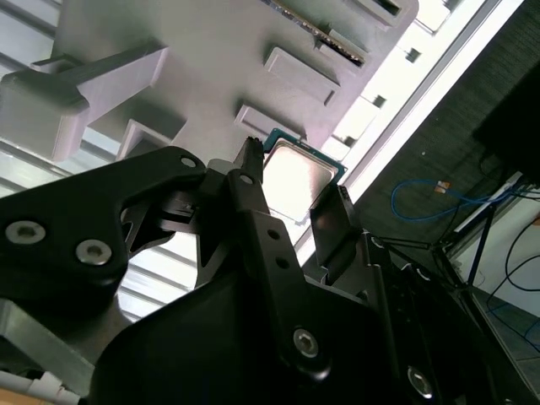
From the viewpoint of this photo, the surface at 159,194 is 9.5 cm away.
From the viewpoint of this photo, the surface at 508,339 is 163.7 cm away.
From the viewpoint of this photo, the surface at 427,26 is 23.7 cm away.
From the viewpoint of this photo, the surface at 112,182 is 8.4 cm away.
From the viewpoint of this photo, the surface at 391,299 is 8.8 cm away.
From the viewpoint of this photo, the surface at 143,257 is 36.3 cm away.
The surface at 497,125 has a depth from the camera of 109.1 cm.
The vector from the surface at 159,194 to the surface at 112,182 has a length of 1.4 cm.
